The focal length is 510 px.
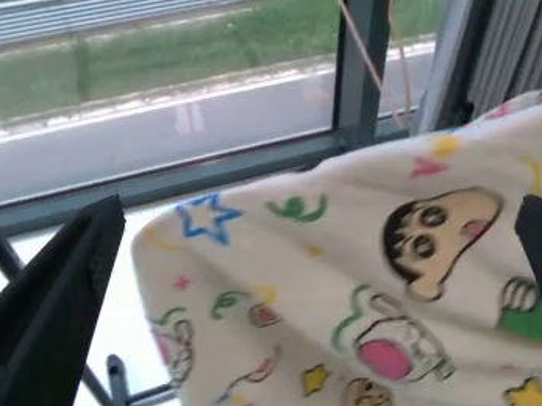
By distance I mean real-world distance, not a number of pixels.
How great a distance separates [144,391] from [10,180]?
79.4 centimetres

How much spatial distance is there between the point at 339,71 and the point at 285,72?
18.8 cm

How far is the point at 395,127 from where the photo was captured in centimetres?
182.2

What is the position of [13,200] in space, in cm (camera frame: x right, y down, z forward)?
(-83.1, -0.7, 164.1)

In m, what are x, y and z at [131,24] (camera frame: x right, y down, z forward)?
(-0.368, -0.473, 1.363)

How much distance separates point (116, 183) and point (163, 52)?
0.481 meters

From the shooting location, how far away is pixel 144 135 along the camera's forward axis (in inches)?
64.10

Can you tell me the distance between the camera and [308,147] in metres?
1.809

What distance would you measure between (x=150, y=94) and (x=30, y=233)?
1.965 ft

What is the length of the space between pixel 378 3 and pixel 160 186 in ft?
2.855

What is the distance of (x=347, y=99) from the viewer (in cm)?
169.7

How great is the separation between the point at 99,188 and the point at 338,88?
33.90 inches

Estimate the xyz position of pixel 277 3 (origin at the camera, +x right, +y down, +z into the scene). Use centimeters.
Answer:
(1.8, -56.4, 145.8)

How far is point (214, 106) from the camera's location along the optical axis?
1.641 m

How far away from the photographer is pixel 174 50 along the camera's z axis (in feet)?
4.786

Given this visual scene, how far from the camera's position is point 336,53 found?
5.402ft

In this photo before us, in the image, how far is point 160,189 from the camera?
1691mm

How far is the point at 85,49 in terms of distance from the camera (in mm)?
1372
